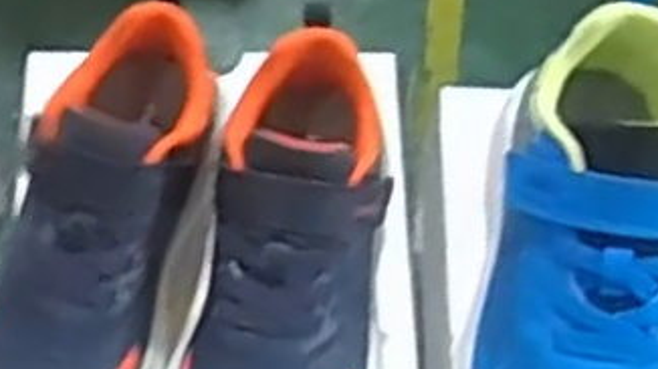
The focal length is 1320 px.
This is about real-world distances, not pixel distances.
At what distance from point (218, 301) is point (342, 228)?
0.188 ft

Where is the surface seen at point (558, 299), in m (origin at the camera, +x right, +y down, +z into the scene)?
(0.092, 0.046, 0.534)

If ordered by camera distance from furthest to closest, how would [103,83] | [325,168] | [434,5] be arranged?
[434,5], [103,83], [325,168]

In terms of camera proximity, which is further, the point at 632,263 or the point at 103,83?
the point at 103,83

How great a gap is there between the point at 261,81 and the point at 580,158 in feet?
0.45

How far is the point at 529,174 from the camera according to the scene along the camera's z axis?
55.0 cm

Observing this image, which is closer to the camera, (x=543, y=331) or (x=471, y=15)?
(x=543, y=331)

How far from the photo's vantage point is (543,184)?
0.54 meters

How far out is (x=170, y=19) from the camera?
56.4 centimetres

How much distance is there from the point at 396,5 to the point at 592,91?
20.7 centimetres

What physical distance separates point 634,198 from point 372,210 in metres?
0.10

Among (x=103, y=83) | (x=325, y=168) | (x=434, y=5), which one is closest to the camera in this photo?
(x=325, y=168)

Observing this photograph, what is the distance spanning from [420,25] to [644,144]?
0.31 metres

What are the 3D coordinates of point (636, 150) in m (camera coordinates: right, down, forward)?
(0.121, -0.013, 0.530)

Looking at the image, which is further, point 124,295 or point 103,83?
point 103,83

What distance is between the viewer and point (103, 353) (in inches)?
20.60

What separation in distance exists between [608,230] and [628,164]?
28 mm

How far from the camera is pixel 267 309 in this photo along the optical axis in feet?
1.71

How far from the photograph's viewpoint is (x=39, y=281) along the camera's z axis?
52.4 cm

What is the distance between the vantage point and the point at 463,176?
0.64m

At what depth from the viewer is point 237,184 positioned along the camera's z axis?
0.53m

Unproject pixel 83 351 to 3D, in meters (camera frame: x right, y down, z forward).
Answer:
(-0.098, 0.067, 0.520)

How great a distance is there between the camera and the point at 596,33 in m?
0.58
